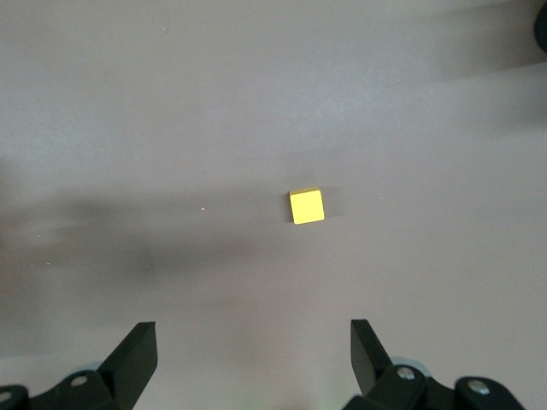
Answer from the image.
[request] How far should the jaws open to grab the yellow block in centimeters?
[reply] 5.0cm
